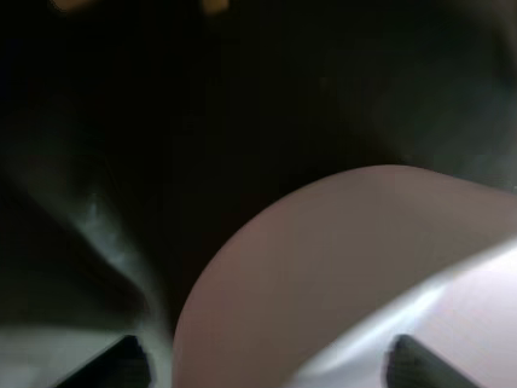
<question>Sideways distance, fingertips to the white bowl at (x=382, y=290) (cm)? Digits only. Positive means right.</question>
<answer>1.9</answer>
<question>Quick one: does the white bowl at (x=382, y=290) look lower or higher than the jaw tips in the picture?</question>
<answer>higher</answer>
